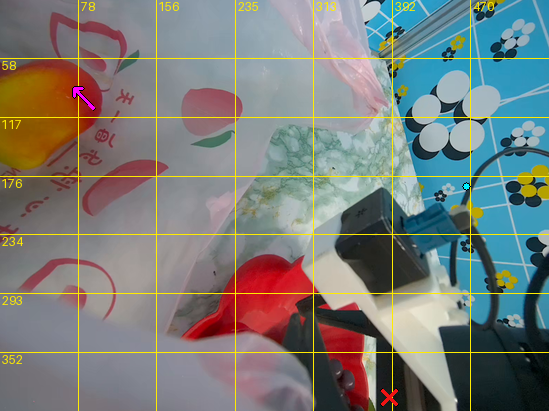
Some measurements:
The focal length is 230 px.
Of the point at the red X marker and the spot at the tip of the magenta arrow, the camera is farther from the spot at the tip of the magenta arrow.
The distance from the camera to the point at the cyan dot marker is 58.1 cm.
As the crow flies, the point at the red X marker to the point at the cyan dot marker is 67.6 cm.
